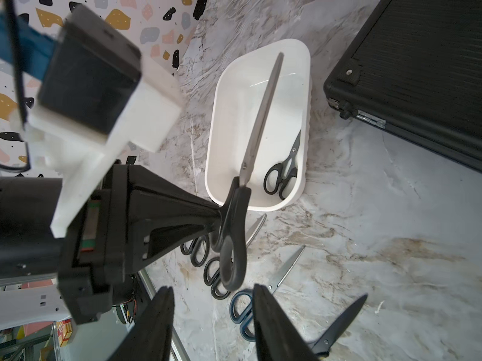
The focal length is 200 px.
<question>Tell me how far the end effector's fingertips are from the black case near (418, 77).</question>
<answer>Roughly 0.281 m</answer>
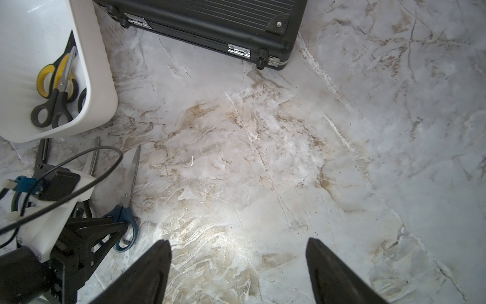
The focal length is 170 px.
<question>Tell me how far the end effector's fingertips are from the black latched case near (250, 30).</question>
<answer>Roughly 0.225 m</answer>
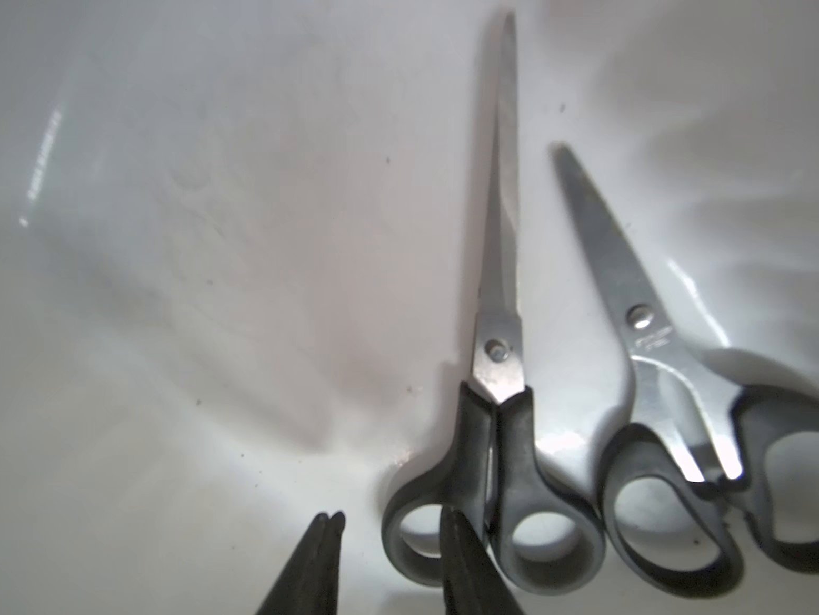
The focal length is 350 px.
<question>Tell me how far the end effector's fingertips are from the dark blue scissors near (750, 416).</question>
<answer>Roughly 0.090 m</answer>
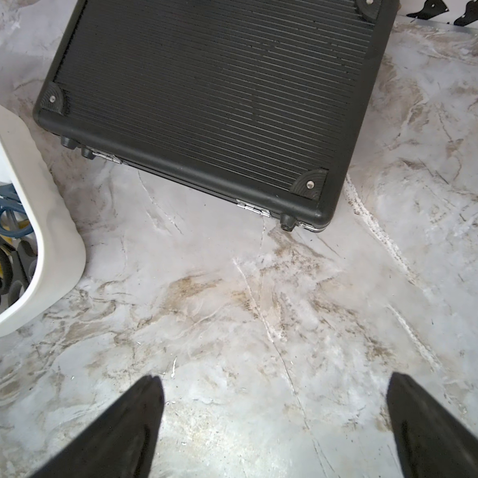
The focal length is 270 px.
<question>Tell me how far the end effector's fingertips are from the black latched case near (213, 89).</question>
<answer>Roughly 0.229 m</answer>
